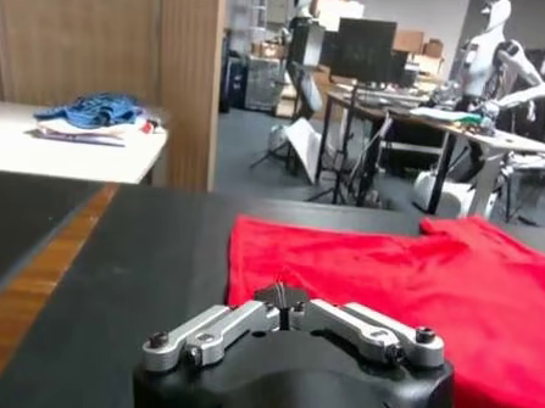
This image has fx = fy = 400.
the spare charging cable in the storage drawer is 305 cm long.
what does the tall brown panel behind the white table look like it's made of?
it looks like it's made of wood.
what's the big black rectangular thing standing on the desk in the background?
a computer monitor
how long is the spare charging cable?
305 cm
At what distance from the camera does point (115, 214) appear? In inches, please.
22.1 in
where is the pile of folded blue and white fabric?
it's on top of the white table at the left.
farther from camera: the red T-shirt near (459, 290) or point (249, 94)?
point (249, 94)
Out of point (534, 233) and point (526, 18), which one is the farther away?
point (526, 18)
How far away from the viewer does point (201, 11) sit? In inches, please.
39.9 in
